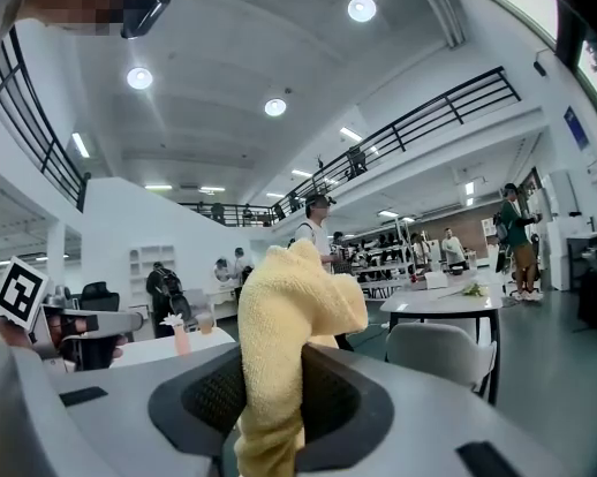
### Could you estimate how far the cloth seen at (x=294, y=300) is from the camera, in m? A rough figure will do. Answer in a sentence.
From the viewpoint of this photo, the cloth seen at (x=294, y=300) is 0.09 metres away.

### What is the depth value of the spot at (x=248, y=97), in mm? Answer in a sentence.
Along the camera's viewing axis, the spot at (x=248, y=97) is 3967 millimetres out.

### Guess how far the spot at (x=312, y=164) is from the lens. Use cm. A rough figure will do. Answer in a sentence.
The spot at (x=312, y=164) has a depth from the camera of 586 centimetres.

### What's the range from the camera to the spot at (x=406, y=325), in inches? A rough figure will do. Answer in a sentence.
Seen from the camera, the spot at (x=406, y=325) lies at a depth of 21 inches.

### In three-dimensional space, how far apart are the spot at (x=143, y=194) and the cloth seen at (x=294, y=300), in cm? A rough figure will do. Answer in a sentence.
The actual distance between the spot at (x=143, y=194) and the cloth seen at (x=294, y=300) is close to 429 centimetres.

